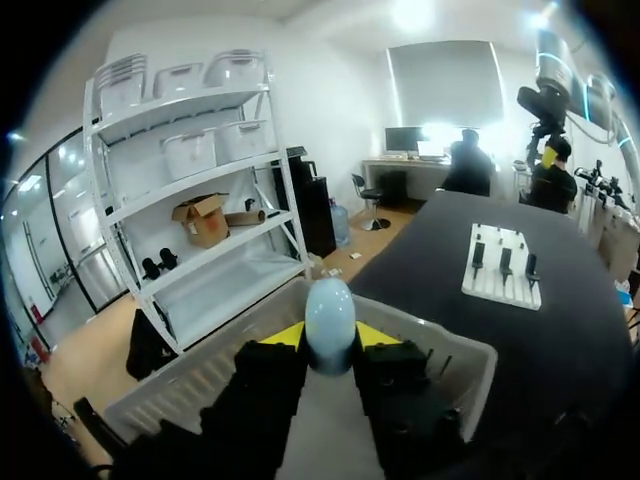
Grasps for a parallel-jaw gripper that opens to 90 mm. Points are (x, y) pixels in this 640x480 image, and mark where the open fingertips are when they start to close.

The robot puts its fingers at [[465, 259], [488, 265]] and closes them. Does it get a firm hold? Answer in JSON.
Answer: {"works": true}

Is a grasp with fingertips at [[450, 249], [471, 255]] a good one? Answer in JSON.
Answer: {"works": false, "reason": "finger_hits_object"}

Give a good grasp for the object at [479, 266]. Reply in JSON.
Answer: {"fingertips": [[466, 260], [486, 264]]}

